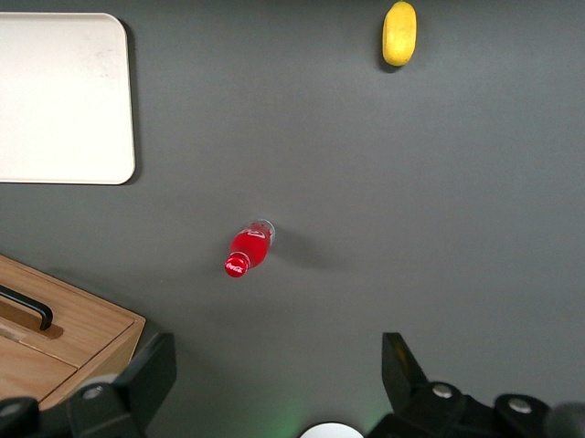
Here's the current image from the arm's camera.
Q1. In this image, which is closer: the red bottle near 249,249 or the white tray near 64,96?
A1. The red bottle

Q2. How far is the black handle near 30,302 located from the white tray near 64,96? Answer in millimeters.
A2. 340 mm

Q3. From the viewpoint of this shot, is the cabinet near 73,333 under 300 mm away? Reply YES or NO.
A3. NO

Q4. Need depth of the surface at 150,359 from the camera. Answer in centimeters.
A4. 12 cm

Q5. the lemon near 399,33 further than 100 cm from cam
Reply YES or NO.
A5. NO

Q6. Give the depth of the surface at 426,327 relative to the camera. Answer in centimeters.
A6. 64 cm

